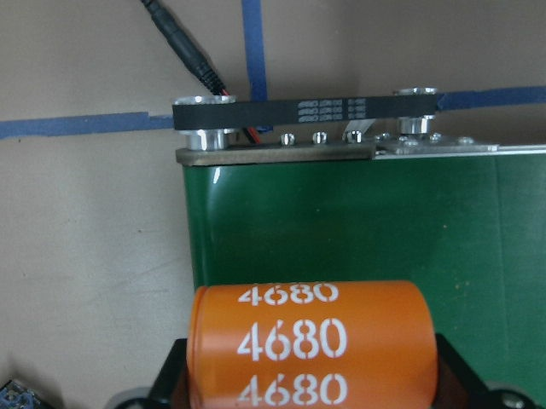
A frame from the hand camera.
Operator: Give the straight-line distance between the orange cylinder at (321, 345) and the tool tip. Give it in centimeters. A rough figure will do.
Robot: 4 cm
